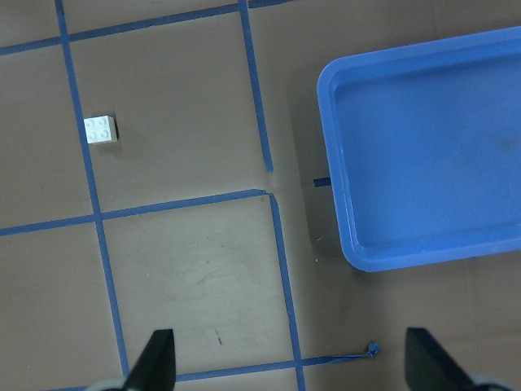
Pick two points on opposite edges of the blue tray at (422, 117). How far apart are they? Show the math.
True size: about 26.5 cm
Edge pixels: (416, 44), (450, 259)
Apparent size = sqrt((450 - 416)^2 + (259 - 44)^2) = 218 px
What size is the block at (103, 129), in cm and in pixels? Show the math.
True size: about 3.8 cm
Edge pixels: (85, 132), (115, 128)
Apparent size = sqrt((115 - 85)^2 + (132 - 128)^2) = 30 px
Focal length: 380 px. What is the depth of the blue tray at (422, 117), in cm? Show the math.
Depth = focal length * true size / apparent size = 380 * 26.5 / 218 = 46.2 cm
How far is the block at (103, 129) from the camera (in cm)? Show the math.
Depth = focal length * true size / apparent size = 380 * 3.8 / 30 = 48.1 cm
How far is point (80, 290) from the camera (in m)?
0.529
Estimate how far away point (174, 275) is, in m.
0.521
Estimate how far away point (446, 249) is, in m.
0.470
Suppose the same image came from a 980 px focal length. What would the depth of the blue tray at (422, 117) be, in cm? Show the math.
Depth = focal length * true size / apparent size = 980 * 26.5 / 218 = 119.1 cm
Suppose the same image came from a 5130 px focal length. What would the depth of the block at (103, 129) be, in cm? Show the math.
Depth = focal length * true size / apparent size = 5130 * 3.8 / 30 = 649.8 cm
